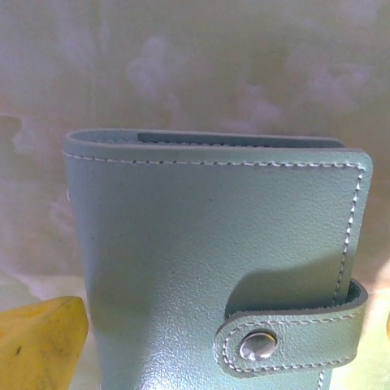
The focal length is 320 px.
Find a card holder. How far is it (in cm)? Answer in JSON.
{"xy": [208, 236], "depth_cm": 6.9}
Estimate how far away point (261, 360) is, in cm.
7.7
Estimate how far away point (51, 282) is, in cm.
10.8
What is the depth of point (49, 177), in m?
0.096
